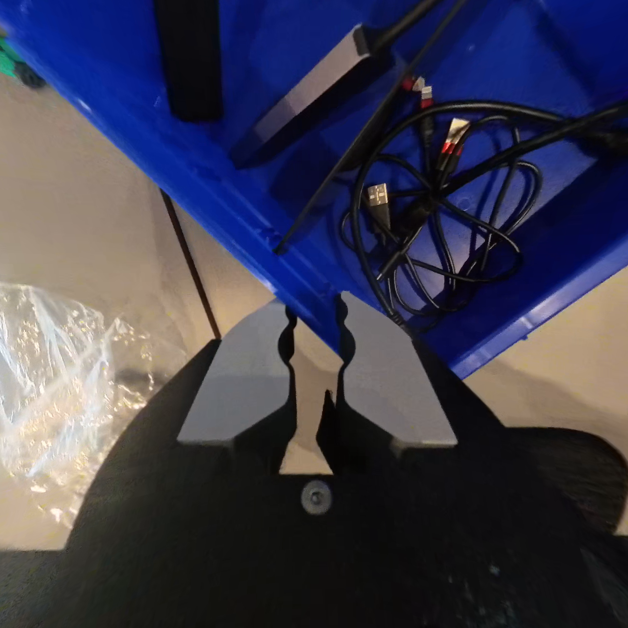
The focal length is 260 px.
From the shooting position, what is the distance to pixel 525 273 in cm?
15.6

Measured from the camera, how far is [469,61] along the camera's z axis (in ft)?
0.50

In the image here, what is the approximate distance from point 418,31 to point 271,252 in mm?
150

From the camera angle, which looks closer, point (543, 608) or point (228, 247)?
point (543, 608)

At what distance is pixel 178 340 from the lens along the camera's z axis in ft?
0.81

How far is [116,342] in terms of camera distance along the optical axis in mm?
246

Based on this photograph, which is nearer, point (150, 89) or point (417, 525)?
point (417, 525)

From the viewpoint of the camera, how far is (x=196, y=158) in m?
0.14

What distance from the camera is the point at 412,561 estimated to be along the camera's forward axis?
0.138 feet

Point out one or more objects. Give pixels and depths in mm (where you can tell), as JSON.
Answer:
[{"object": "red-collared plug", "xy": [455, 136], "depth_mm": 158}, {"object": "grey hub", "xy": [305, 102], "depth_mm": 143}, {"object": "blue bin", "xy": [217, 190], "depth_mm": 137}, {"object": "silver usb plug", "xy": [378, 199], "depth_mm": 174}, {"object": "black hub", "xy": [193, 61], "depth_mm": 135}, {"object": "crumpled clear plastic bag", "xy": [51, 374]}]

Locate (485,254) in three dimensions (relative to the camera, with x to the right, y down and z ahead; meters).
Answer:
(0.117, -0.041, 0.179)

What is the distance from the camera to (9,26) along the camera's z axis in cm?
9.9

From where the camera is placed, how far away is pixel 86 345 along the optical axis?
250 millimetres

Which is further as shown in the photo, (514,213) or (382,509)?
(514,213)

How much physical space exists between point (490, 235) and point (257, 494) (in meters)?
0.20

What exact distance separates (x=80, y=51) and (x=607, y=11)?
0.811 feet

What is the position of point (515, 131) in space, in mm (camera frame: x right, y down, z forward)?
(120, -108, 156)

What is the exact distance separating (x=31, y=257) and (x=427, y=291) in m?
0.34
